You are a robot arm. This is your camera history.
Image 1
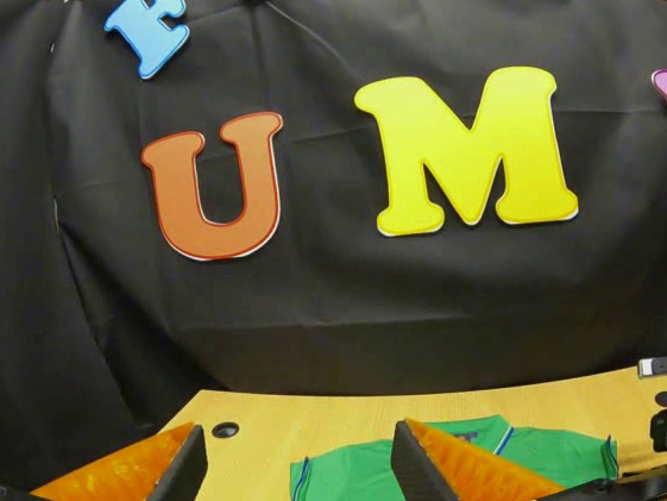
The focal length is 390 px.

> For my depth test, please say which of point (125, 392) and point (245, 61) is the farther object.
point (125, 392)
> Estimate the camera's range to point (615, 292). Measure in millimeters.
550
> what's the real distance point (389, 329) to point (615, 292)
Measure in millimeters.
435
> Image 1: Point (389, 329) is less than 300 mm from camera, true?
Nope
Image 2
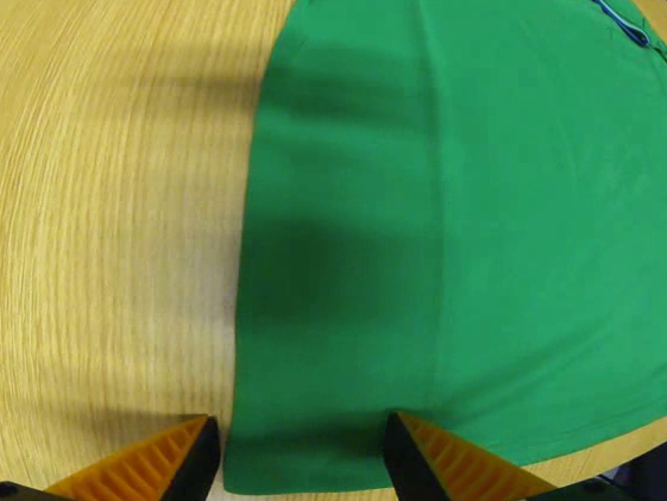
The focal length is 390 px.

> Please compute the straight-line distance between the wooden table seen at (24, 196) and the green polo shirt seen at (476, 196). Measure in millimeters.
187
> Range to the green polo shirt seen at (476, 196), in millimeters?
148
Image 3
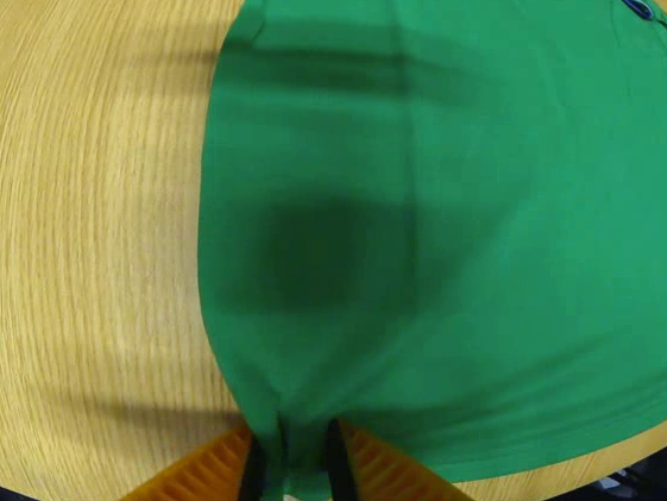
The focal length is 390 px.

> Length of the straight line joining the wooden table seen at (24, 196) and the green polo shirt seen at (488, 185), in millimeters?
184
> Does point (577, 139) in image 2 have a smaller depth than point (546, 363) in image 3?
Nope
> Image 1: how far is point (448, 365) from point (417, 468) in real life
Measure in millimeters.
599
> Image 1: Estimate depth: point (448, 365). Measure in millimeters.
654
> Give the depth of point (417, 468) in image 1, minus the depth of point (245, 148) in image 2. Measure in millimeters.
-29
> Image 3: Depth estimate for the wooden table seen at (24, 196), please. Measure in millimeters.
116
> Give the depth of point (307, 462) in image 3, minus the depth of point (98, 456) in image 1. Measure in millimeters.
-534
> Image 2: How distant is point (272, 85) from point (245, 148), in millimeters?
33
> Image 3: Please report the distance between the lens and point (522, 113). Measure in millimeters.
139
